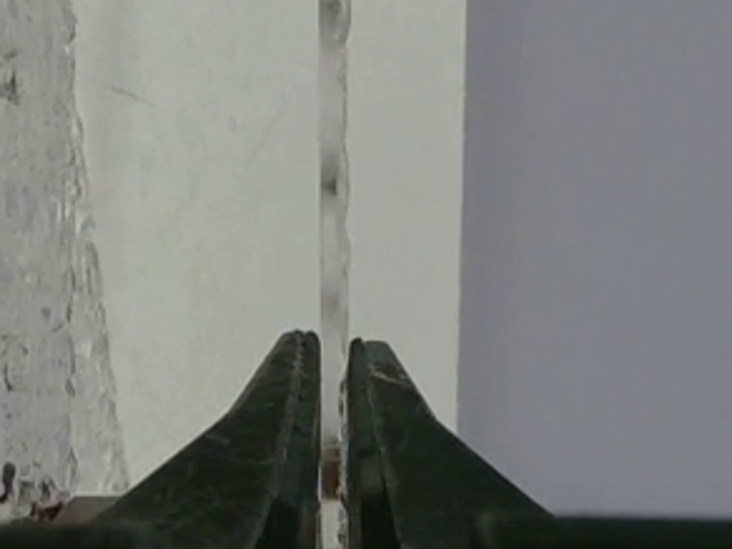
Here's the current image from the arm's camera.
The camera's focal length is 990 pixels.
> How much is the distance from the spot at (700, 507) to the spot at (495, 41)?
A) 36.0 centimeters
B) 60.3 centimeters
A
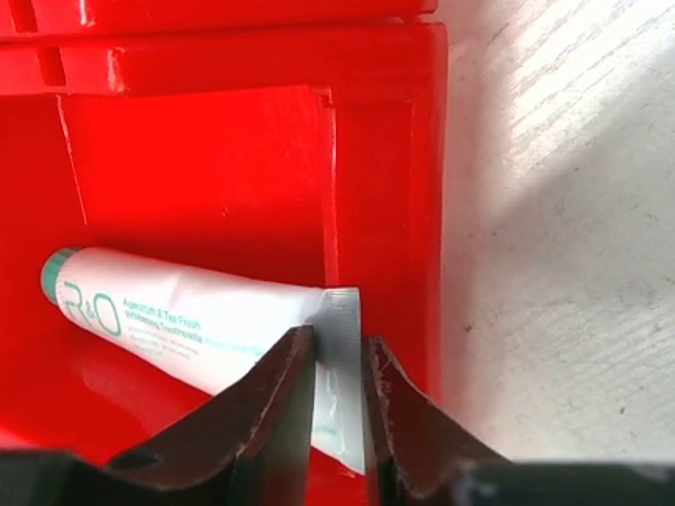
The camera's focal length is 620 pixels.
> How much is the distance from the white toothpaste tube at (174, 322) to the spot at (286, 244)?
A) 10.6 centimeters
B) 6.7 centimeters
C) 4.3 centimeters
C
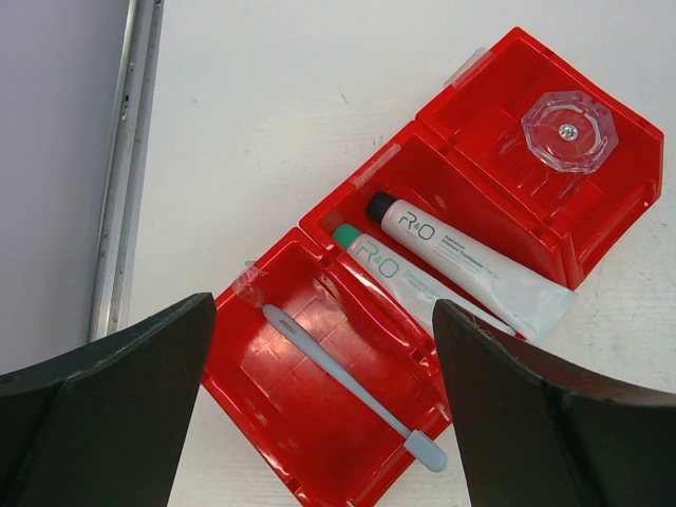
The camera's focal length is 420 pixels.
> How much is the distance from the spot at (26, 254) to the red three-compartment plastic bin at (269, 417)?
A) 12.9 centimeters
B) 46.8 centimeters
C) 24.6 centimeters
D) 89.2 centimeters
C
